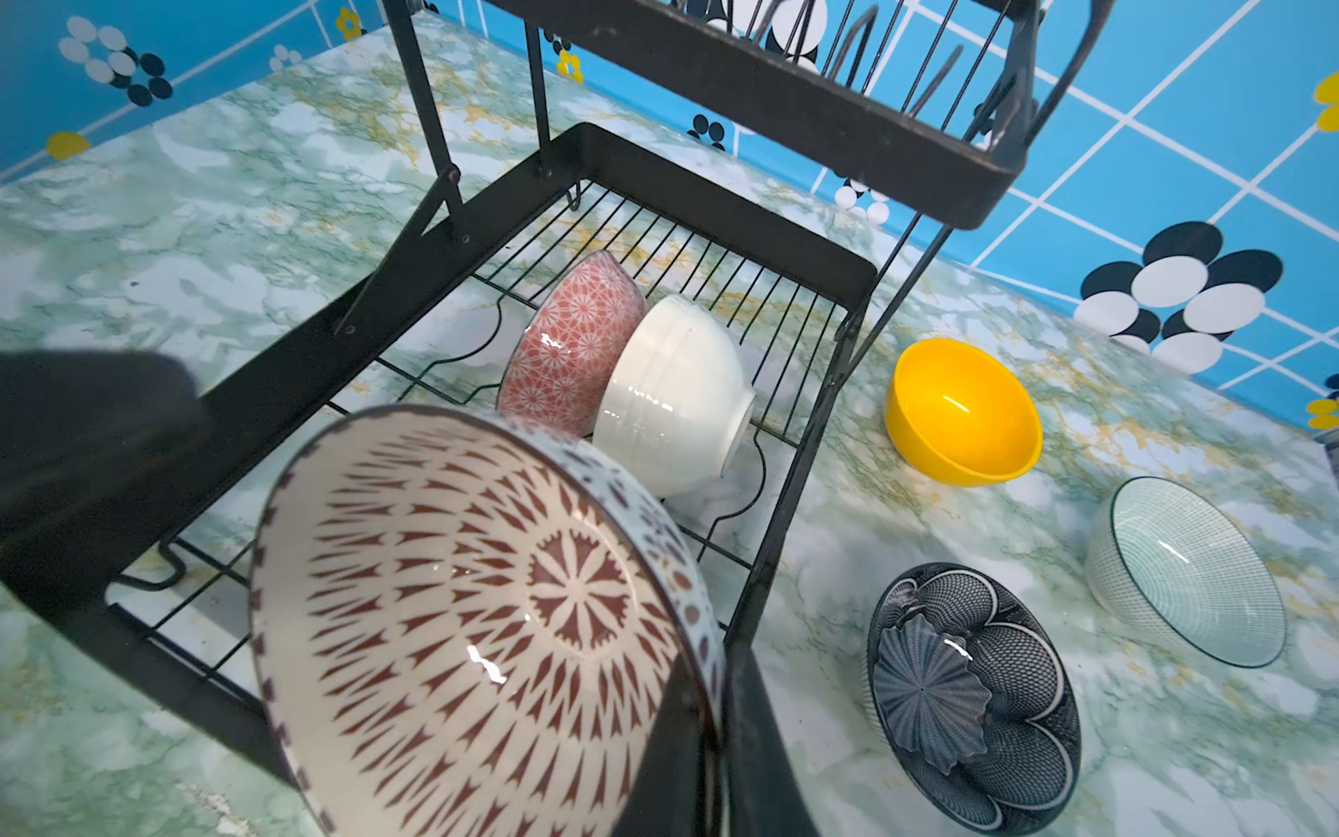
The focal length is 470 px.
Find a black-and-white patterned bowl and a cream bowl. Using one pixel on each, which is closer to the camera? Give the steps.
Black-and-white patterned bowl: pixel (973, 707), depth ≈ 26.7 cm
Cream bowl: pixel (676, 405), depth ≈ 23.6 cm
Comparison: 23.6 < 26.7
Closer: cream bowl
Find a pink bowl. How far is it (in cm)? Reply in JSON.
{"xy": [565, 358], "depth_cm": 24.1}
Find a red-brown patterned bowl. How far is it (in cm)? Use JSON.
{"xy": [481, 605], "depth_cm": 13.5}
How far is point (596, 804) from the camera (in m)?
0.118
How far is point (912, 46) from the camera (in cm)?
44.6
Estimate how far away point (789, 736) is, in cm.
26.9
